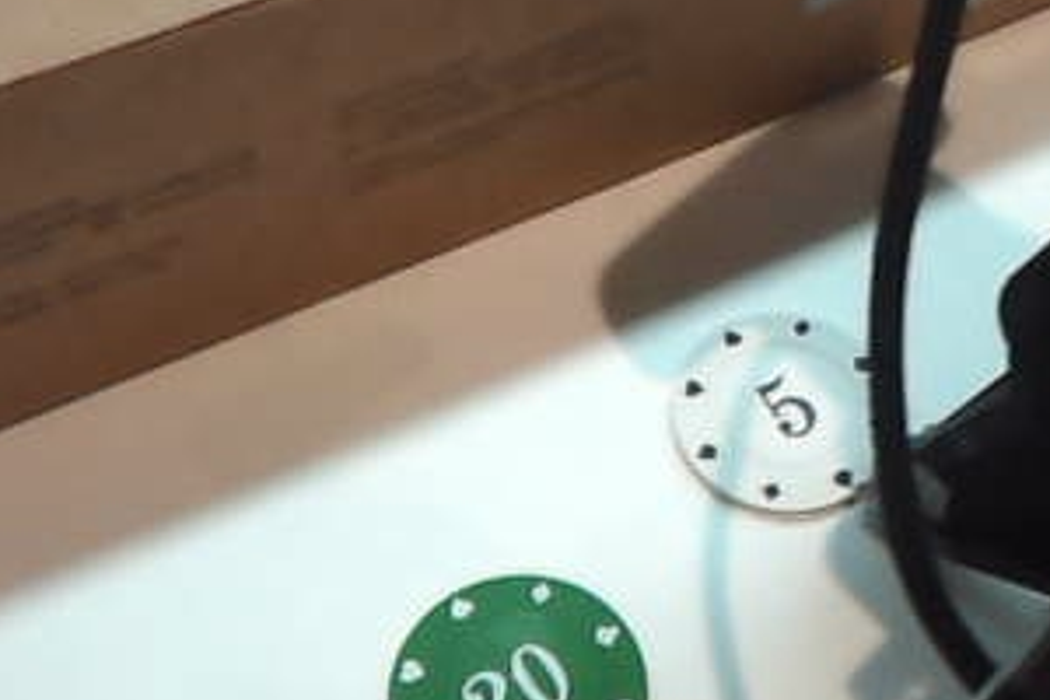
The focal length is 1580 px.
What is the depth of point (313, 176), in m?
0.244
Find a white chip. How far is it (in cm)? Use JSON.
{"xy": [771, 404], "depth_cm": 26.7}
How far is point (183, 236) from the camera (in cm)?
23.9
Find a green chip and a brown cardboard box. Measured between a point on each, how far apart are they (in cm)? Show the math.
Green chip: at (516, 684), depth ≈ 23.8 cm
Brown cardboard box: at (40, 61), depth ≈ 20.4 cm
Difference in the image plane ≈ 10.2 cm
Depth difference = 23.8 − 20.4 = 3.4 cm
Straight-line distance = √(difference in the image plane² + depth difference²) = √(10.2² + 3.4²) = 10.8 cm
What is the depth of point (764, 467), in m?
0.261
